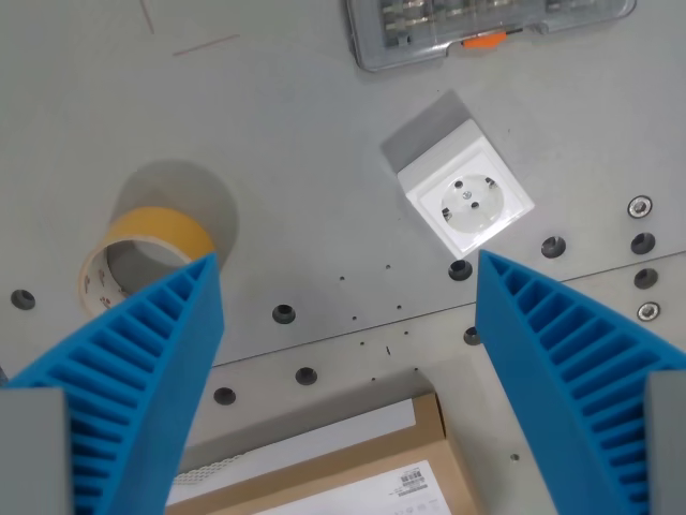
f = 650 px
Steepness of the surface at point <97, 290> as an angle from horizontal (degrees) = 86
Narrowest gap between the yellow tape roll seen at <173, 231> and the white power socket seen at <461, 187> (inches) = 6
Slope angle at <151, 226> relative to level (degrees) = 89
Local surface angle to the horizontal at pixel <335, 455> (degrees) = 89
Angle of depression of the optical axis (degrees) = 65
